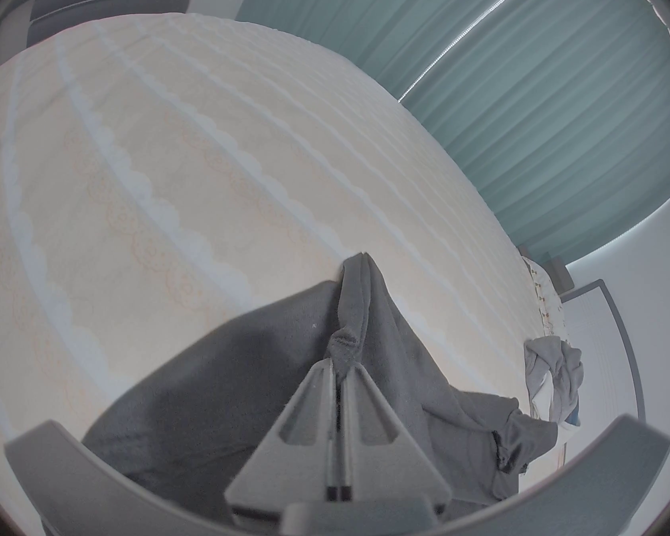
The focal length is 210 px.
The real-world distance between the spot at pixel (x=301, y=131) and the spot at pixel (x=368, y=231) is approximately 14 cm.
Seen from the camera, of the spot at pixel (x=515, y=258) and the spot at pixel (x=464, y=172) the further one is the spot at pixel (x=464, y=172).
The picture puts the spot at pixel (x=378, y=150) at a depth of 30 cm.
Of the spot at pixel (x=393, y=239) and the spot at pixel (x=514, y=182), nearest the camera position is the spot at pixel (x=393, y=239).
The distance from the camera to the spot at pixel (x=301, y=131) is 20 cm.
